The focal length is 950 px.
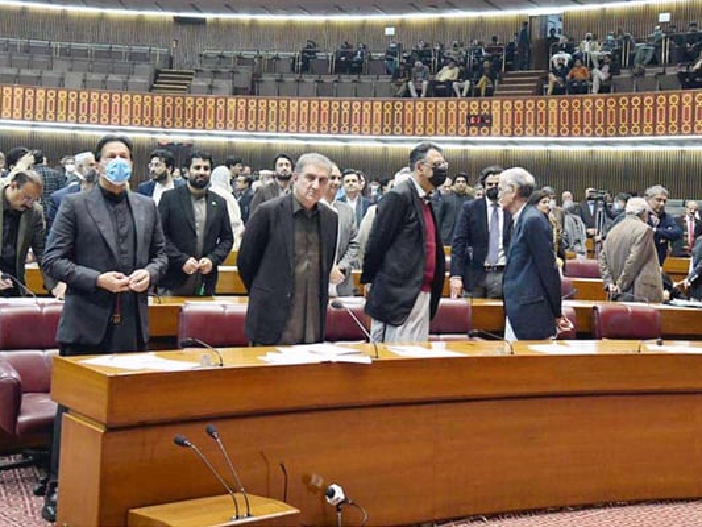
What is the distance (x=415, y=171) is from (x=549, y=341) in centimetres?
100

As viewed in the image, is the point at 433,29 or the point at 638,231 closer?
the point at 638,231

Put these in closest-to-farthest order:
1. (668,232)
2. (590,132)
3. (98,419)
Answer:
(98,419) < (668,232) < (590,132)

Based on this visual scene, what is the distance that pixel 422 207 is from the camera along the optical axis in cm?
431

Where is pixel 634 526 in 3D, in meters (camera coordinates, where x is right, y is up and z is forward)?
(1.13, -1.05, 3.80)

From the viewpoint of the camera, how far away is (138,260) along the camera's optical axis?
3.74 m

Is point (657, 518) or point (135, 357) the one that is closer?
point (135, 357)

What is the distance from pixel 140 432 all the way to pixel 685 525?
2255mm

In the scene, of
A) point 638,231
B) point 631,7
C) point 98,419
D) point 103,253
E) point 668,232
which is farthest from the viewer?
point 631,7

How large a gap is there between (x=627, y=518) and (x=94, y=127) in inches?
666

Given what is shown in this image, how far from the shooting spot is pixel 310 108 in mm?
19090

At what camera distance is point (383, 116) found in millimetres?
18613

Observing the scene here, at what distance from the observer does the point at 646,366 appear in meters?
4.10

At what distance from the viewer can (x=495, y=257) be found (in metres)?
5.97

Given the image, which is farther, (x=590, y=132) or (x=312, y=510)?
(x=590, y=132)

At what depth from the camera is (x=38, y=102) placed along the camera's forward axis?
18752 mm

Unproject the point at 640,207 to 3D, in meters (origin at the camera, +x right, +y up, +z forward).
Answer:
(2.00, 0.39, 6.57)

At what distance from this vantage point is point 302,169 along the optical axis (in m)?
3.89

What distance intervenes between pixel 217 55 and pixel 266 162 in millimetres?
3083

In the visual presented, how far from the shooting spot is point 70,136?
65.7ft

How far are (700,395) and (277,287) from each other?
6.34ft

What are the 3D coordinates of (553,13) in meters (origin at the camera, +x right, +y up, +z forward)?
(4.39, 5.40, 20.63)

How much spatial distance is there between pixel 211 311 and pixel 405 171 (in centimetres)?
214
